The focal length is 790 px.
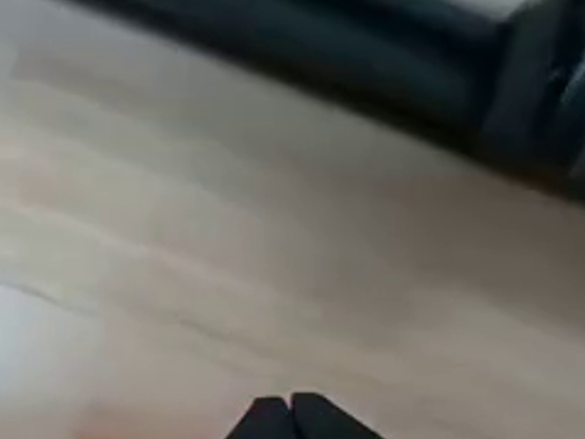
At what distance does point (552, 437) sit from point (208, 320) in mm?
69

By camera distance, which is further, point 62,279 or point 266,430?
point 62,279

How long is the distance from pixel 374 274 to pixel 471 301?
1.9 centimetres

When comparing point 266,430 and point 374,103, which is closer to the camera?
point 266,430

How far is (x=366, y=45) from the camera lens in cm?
13.8

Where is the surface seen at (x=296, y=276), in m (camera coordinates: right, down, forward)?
(0.000, 0.010, 0.142)

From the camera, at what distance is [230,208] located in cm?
14.1

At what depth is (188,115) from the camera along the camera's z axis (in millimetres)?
142

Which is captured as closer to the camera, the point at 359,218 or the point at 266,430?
the point at 266,430

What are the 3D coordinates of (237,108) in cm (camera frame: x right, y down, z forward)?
(-1.0, -2.0, 14.4)

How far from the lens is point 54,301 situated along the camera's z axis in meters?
0.134

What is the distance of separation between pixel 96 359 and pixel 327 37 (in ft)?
0.222

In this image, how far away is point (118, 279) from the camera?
13.6cm

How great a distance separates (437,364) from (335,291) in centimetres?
2.4

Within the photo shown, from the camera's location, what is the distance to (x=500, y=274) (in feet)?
0.495

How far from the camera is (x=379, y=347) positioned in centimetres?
14.4

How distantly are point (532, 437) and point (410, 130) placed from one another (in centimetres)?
6.2

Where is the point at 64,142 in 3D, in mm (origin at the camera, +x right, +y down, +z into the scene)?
(-40, -13, 137)

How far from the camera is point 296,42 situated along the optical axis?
5.42 inches

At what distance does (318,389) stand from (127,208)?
4.7 cm

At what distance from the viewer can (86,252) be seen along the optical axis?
0.135m
